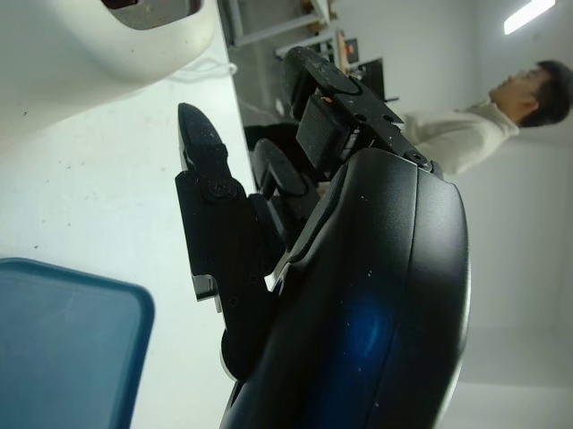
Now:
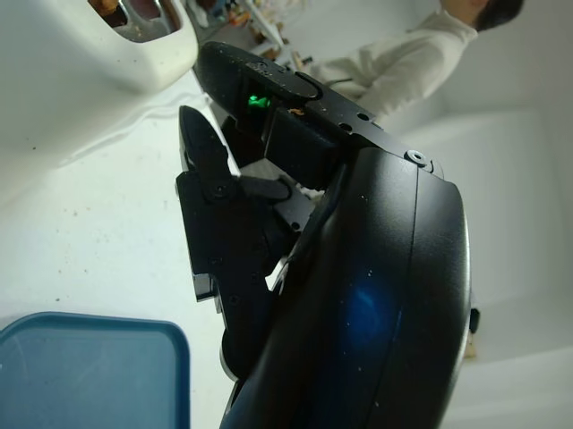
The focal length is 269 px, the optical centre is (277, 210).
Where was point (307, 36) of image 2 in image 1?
[357, 19]
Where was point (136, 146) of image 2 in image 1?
[146, 107]
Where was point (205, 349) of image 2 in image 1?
[171, 316]
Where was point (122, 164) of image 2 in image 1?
[127, 124]
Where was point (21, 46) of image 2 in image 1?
[16, 22]
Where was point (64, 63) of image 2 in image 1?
[56, 46]
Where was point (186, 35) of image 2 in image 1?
[205, 17]
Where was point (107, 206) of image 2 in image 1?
[103, 163]
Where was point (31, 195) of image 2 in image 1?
[29, 141]
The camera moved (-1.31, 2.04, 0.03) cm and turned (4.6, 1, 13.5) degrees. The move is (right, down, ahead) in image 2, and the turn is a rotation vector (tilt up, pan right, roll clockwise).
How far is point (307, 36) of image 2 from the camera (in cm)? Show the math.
Same point in image 1: (357, 19)
Lens distortion: small
Corrected for the turn = (357, 19) rotated by (-4.6, -1, -13.5) degrees = (306, 38)
Disparity in y = 38 − 36 = 2 px, too small to triangulate
Depth ≈ 346.3 cm
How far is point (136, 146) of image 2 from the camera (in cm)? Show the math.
Same point in image 1: (146, 107)
Lens distortion: small
Corrected for the turn = (146, 107) rotated by (-4.6, -1, -13.5) degrees = (125, 163)
Disparity in y = 163 − 146 = 17 px
Pixels from centre = 163 − 210 = -47 px
Depth = (focal length × move down − pixels from centre × move ahead) ÷ disparity = (269 × 2.04 − (-47) × 0.03) ÷ 17 = (548.76 − (-1.41)) ÷ 17 = 550.17 ÷ 17 = 32.4 cm
